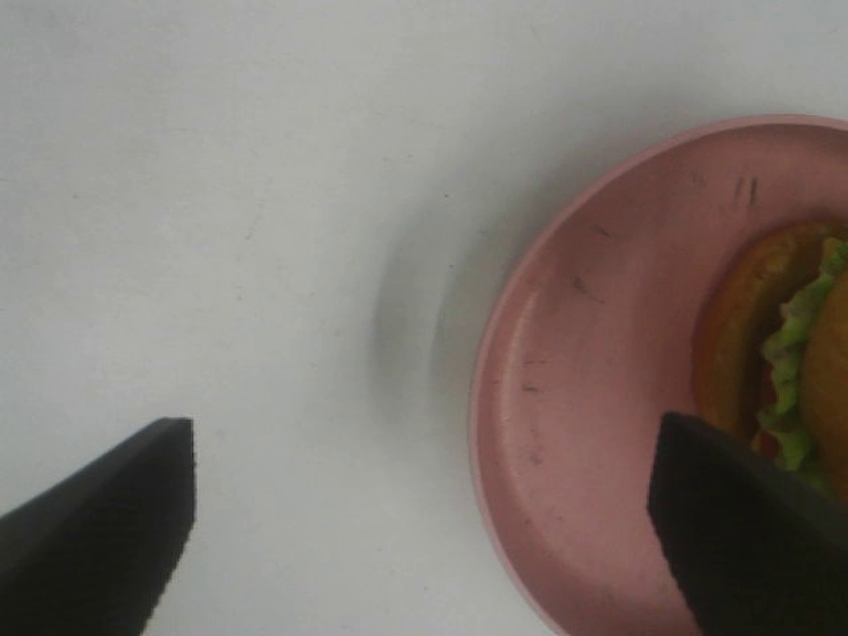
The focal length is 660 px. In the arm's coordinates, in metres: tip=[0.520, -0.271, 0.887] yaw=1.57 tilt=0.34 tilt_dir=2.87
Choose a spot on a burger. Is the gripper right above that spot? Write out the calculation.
Burger: at (785, 355)
Spot straight below the gripper: (386, 369)
Gap right in the image ≈ 0.125 m
Gap up in the image ≈ 0.008 m
Image right, in the arm's axes = (cos(yaw), sin(yaw)) = (cos(1.57), sin(1.57)) = (0.001, 1.000)
Image up, in the arm's axes = (-sin(yaw), cos(yaw)) = (-1.000, 0.001)
Move = gap right × image right + gap up × image up = 0.125 × (0.001, 1.000) + 0.008 × (-1.000, 0.001) = (-0.008, 0.125) m
Target = tip + move = (0.520, -0.271) + (-0.008, 0.125) = (0.512, -0.146) m
Length of the move = √((-0.008)² + 0.125²) = 0.125 m
Lined up (within 0.02 m)? 0.125 ≥ 0.02, so no
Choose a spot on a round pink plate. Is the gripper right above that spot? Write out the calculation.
Round pink plate: at (583, 399)
Spot straight below the gripper: (386, 369)
Gap right in the image ≈ 0.070 m
Gap up in the image ≈ -0.011 m
Image right, in the arm's axes = (cos(yaw), sin(yaw)) = (cos(1.57), sin(1.57)) = (0.001, 1.000)
Image up, in the arm's axes = (-sin(yaw), cos(yaw)) = (-1.000, 0.001)
Move = gap right × image right + gap up × image up = 0.070 × (0.001, 1.000) + (-0.011) × (-1.000, 0.001) = (0.011, 0.070) m
Target = tip + move = (0.520, -0.271) + (0.011, 0.070) = (0.531, -0.201) m
Length of the move = √(0.011² + 0.070²) = 0.071 m
Lined up (within 0.02 m)? 0.071 ≥ 0.02, so no
